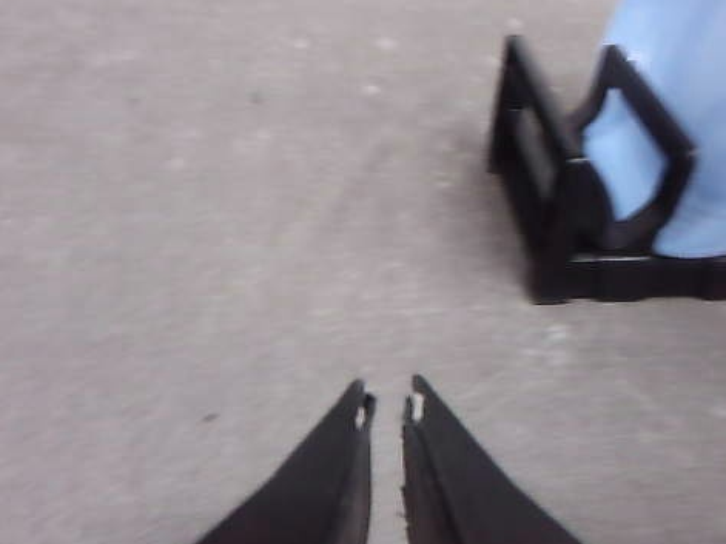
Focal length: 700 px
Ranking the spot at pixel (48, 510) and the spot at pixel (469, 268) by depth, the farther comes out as the spot at pixel (469, 268).
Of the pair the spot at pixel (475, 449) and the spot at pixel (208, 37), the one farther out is the spot at pixel (208, 37).
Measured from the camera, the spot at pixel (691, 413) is 280 mm away.
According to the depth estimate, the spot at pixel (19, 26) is 530 mm from the camera.
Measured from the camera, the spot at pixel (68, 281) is 327 mm away.
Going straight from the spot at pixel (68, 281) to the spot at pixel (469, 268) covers 187 mm.
